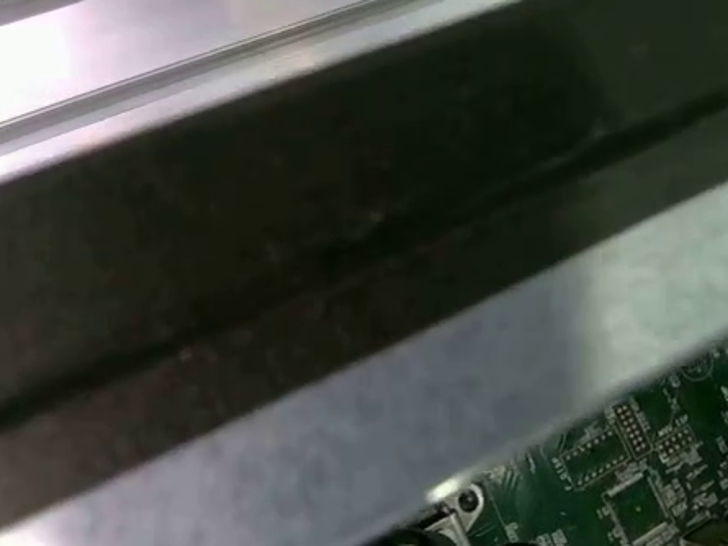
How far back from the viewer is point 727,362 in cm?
21.0

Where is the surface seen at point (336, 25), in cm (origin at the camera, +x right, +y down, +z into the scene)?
(-0.9, -8.3, 21.4)

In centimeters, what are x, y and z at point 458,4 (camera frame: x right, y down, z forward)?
(3.3, -9.5, 22.7)

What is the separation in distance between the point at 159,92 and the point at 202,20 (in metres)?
0.029

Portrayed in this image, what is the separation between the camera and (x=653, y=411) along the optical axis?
200mm

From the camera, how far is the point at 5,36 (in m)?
0.186

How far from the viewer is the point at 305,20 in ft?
0.693

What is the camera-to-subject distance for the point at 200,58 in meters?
0.200

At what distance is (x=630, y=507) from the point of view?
0.194 m

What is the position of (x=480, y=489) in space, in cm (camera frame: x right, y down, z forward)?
(3.1, 5.9, 18.3)

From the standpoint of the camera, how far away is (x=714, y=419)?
0.205 m

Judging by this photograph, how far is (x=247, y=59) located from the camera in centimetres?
20.4

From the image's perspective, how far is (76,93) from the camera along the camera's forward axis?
18.9 cm

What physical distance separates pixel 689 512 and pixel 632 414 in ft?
0.106

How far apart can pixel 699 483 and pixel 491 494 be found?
6.6 cm
